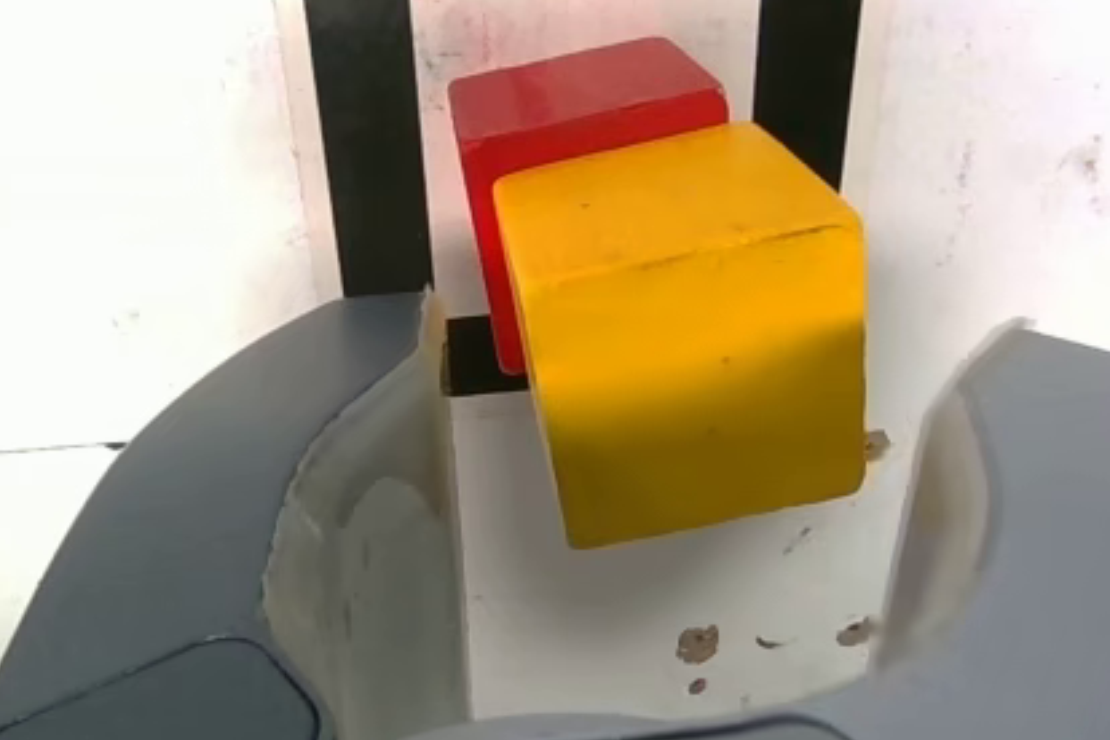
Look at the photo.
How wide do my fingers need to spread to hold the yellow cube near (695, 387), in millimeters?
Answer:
41mm
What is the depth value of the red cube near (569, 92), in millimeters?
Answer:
164mm
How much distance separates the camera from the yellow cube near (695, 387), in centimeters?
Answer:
13cm
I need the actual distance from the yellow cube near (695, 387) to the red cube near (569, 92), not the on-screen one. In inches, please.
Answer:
2in
